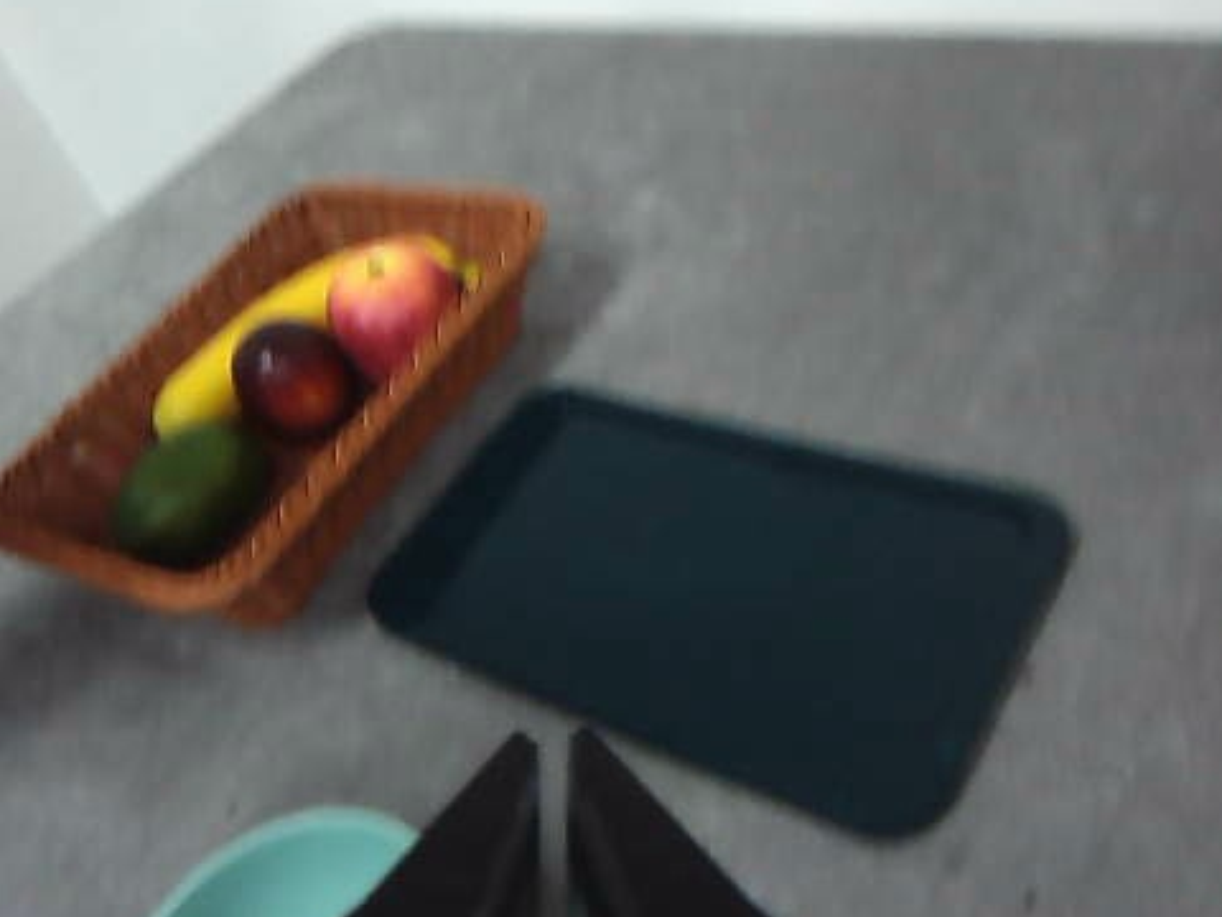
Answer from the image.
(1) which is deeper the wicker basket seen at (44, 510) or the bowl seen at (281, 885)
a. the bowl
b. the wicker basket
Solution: b
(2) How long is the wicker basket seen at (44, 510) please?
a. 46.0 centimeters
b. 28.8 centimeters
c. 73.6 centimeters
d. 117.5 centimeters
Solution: b
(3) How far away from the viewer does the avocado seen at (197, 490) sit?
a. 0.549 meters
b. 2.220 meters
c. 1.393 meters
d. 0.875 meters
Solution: a
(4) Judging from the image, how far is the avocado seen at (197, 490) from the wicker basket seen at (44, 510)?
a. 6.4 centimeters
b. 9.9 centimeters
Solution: b
